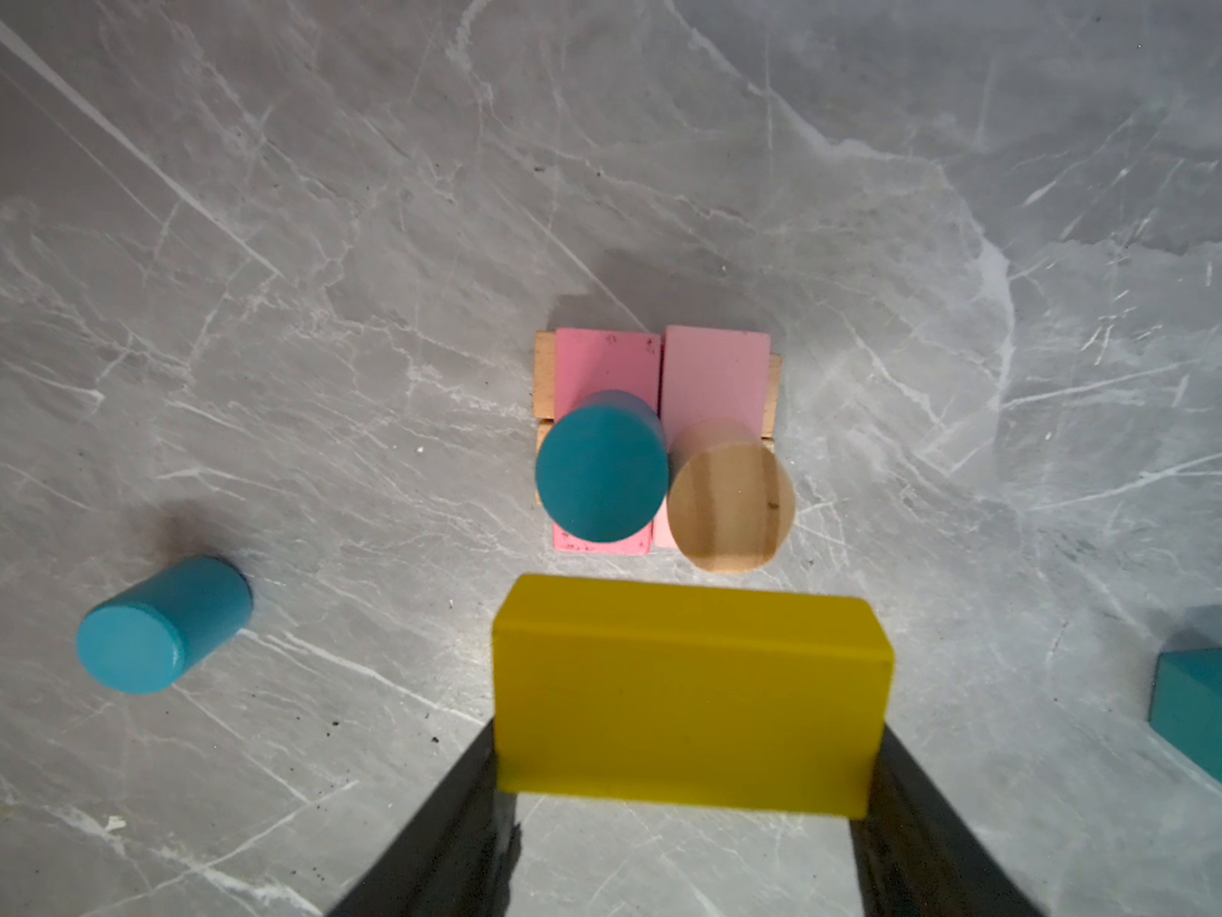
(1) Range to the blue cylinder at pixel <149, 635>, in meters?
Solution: 0.149 m
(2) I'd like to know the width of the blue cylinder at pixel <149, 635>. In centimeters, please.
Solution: 2.9 cm
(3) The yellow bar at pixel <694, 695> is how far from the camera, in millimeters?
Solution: 77 mm
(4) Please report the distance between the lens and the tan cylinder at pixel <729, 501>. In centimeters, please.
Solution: 11.8 cm
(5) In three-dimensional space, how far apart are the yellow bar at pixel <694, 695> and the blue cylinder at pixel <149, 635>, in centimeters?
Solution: 17.3 cm
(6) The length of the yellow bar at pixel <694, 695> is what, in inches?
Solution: 2.3 in
